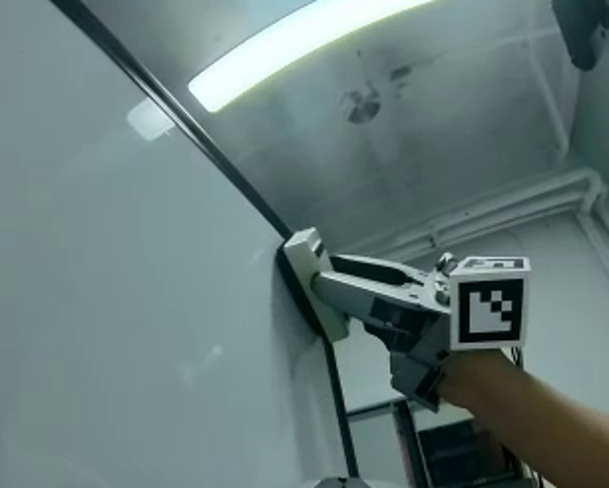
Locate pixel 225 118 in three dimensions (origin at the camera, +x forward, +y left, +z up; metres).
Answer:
(1.867, 0.480, 0.777)

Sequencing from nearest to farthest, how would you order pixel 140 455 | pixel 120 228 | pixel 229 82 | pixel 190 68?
pixel 140 455 → pixel 120 228 → pixel 229 82 → pixel 190 68

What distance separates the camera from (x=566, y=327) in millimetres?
1705

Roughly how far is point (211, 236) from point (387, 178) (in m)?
2.234

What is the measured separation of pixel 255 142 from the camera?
2017 mm

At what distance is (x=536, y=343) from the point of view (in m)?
1.765

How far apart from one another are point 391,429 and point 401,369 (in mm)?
2315

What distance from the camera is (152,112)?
0.634 feet

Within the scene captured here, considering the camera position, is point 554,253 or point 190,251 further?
point 554,253

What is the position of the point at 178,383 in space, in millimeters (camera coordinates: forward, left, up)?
(128, 62, -63)

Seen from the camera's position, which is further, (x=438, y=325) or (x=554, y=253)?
(x=554, y=253)

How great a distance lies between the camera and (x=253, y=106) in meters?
1.822

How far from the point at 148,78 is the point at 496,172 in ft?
8.684

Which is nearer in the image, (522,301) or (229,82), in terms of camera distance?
(522,301)

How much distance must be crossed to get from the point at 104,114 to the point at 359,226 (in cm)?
243.9

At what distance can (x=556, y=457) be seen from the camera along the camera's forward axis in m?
0.169

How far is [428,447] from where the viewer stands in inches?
73.91

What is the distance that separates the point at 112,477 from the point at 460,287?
0.235 meters

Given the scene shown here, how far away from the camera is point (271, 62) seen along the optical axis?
4.248 feet

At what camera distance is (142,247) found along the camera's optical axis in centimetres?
14.7

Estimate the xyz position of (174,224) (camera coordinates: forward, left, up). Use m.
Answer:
(0.176, 0.076, 0.014)

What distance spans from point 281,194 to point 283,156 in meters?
0.311

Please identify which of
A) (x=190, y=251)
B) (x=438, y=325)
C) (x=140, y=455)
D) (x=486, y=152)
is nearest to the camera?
(x=140, y=455)
